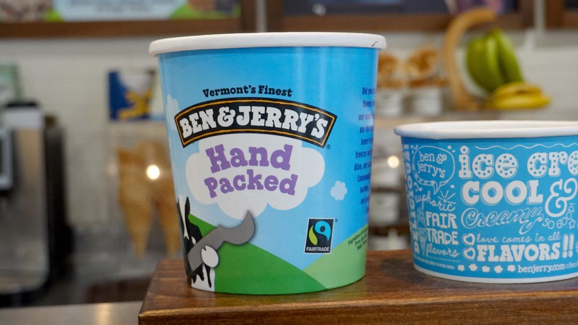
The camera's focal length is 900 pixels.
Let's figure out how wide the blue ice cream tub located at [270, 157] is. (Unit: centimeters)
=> around 10.3 centimetres
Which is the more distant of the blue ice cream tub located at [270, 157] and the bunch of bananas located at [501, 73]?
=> the bunch of bananas
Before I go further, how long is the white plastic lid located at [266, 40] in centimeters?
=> around 11.9 centimetres
